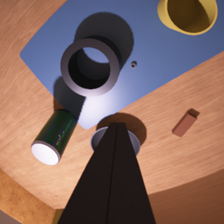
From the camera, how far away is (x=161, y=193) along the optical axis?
1666 millimetres

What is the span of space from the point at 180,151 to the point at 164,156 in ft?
0.16

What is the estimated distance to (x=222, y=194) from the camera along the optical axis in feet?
5.35

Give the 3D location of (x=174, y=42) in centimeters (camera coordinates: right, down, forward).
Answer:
(11.2, -12.8, 26.8)

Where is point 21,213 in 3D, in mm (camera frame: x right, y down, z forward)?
(-446, 473, 603)

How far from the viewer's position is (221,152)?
39.7cm

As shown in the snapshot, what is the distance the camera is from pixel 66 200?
67.3 cm

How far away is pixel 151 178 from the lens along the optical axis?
49.3 cm

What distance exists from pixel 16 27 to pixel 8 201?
2.325 feet

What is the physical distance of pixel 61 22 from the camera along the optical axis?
277mm

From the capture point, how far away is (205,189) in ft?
5.16

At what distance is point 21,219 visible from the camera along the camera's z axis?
0.58 m

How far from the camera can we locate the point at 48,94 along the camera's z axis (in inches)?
14.66

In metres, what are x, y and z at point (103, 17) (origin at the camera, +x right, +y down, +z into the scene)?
(-0.019, -0.170, 0.263)
